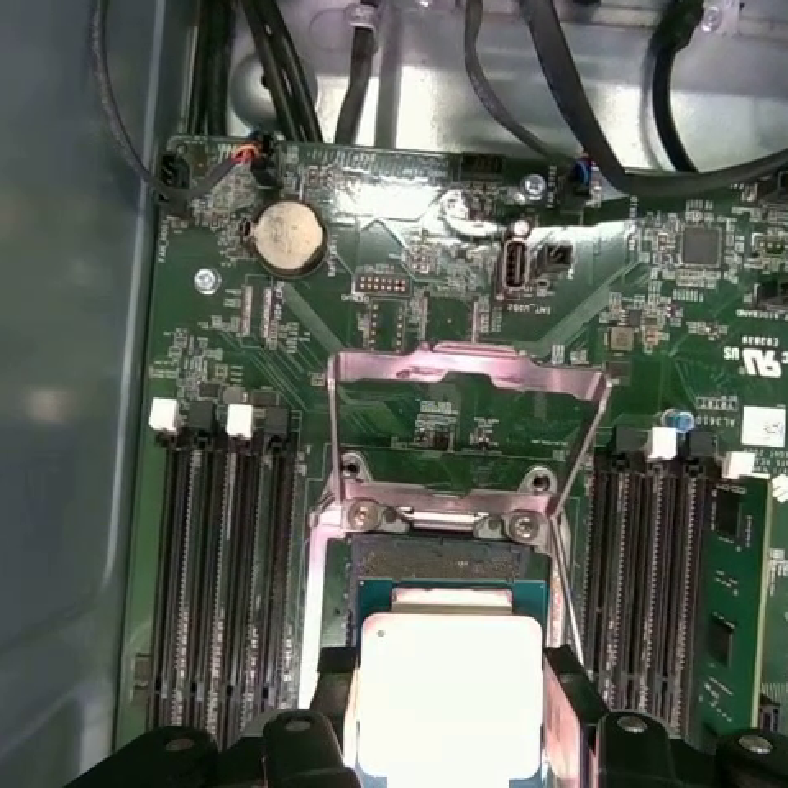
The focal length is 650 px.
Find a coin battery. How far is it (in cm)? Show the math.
Location: (289, 240)
Edge pixels: (272, 203), (307, 272)
Size in pixels = √((307 − 272)² + (272 − 203)²) = 77 px
Physical size ≈ 2.2 cm
Distance from the camera = focal length × physical size ÷ size in pixels = 650 × 2.2 ÷ 77 = 18.6 cm
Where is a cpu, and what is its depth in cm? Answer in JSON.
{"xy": [442, 683], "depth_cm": 14.9}
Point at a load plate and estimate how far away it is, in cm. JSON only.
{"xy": [465, 412], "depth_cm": 19.2}
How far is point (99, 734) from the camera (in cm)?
18.5
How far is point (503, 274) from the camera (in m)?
0.182
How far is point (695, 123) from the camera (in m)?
0.209
